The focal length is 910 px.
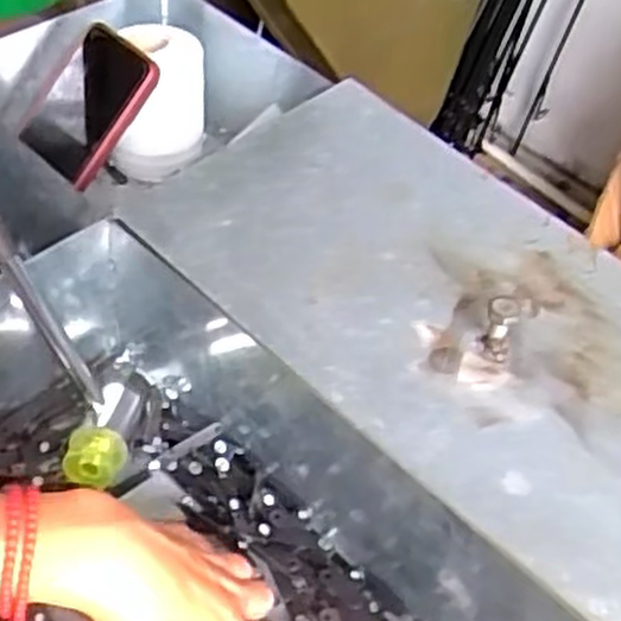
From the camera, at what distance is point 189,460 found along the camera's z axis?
546 millimetres

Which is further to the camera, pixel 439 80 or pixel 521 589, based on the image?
pixel 439 80

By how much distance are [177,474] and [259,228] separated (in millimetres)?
154

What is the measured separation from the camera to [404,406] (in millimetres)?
455

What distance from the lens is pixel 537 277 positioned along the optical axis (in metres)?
0.519

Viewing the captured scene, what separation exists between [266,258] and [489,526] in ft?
0.632

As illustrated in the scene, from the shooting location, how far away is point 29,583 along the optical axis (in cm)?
34.0

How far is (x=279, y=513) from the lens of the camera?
525 millimetres

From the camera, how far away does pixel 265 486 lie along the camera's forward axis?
1.762ft

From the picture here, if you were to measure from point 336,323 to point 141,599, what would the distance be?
0.607 feet

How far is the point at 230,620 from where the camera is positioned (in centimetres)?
40.0

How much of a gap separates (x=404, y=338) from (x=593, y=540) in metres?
0.137

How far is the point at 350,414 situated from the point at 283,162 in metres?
0.188

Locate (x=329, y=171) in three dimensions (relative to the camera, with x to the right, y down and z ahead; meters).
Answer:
(0.011, -0.084, 0.559)

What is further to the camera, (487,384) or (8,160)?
(8,160)

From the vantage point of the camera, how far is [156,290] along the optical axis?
520 mm

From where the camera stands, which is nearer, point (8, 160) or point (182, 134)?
point (8, 160)

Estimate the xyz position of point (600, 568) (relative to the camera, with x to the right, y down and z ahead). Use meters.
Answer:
(0.126, 0.112, 0.402)

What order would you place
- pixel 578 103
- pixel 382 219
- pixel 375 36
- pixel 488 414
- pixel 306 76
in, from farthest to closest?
pixel 578 103, pixel 375 36, pixel 306 76, pixel 382 219, pixel 488 414

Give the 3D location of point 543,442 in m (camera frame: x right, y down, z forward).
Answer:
(0.112, 0.064, 0.446)

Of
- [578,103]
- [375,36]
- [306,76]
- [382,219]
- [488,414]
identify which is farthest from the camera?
[578,103]

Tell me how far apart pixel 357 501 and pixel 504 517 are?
0.121 metres

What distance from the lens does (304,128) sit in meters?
0.586
